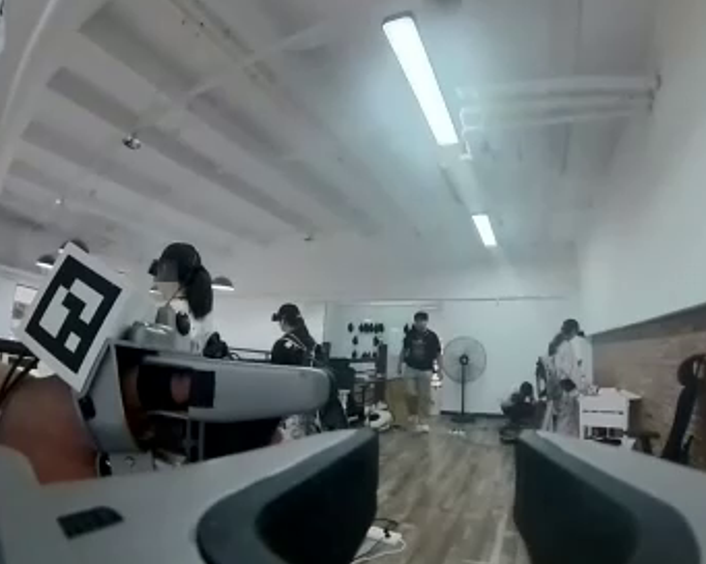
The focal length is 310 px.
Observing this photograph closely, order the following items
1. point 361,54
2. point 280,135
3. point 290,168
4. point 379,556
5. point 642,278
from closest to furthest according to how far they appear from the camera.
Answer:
1. point 379,556
2. point 642,278
3. point 361,54
4. point 280,135
5. point 290,168

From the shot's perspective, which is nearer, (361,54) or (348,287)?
(361,54)

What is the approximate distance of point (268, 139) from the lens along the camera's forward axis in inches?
137.90

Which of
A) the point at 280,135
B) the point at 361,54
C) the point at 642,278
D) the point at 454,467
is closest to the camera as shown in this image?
the point at 642,278

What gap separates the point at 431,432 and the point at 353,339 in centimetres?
194.2

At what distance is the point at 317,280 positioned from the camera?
5669 mm

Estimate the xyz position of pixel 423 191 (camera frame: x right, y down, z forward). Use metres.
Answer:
(0.898, -1.209, 3.998)

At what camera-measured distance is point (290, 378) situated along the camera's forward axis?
167 mm

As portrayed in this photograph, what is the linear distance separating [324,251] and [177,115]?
10.538 feet

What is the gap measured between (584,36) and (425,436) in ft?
14.925

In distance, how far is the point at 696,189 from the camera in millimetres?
887

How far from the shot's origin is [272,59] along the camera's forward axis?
2.355 meters

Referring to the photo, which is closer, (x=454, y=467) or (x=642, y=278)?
(x=642, y=278)

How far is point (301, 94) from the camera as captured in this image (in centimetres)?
273.3

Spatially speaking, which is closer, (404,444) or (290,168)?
(404,444)

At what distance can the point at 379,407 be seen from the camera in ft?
14.634

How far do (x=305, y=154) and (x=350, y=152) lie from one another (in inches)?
22.47

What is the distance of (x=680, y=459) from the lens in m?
0.885

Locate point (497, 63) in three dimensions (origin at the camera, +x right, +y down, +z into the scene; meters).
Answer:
(0.920, -1.562, 1.762)

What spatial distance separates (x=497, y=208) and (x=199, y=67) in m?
3.642

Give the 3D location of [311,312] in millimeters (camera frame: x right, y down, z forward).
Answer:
(-716, 511, 5507)

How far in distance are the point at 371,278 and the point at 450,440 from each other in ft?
9.398

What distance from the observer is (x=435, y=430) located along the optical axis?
4192 millimetres
